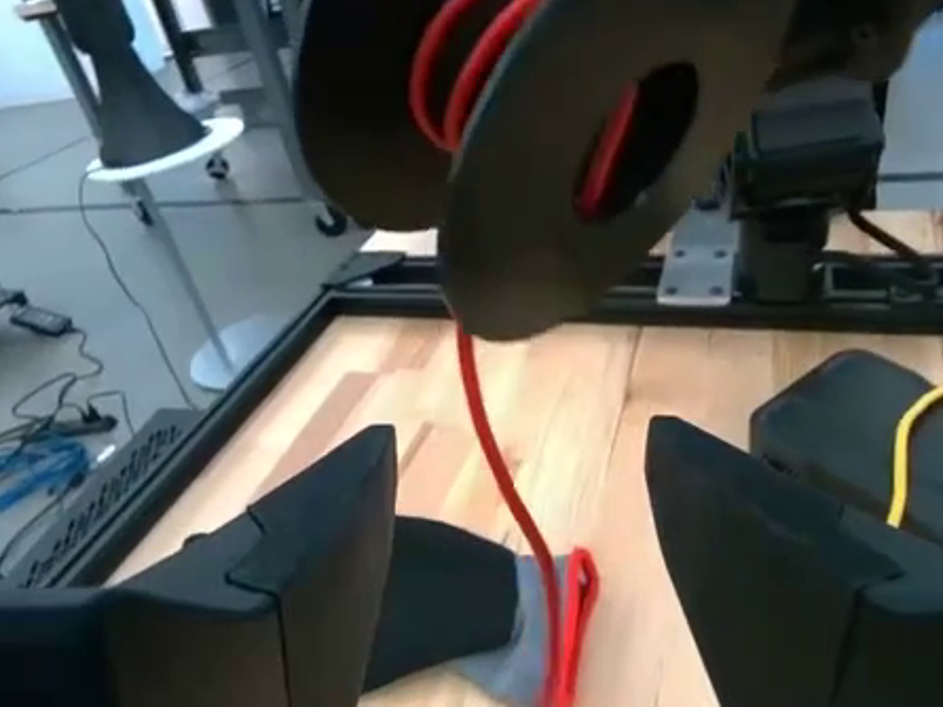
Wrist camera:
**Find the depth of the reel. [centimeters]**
roughly 7.2 centimeters

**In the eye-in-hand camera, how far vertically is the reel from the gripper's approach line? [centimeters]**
up by 5.6 centimeters

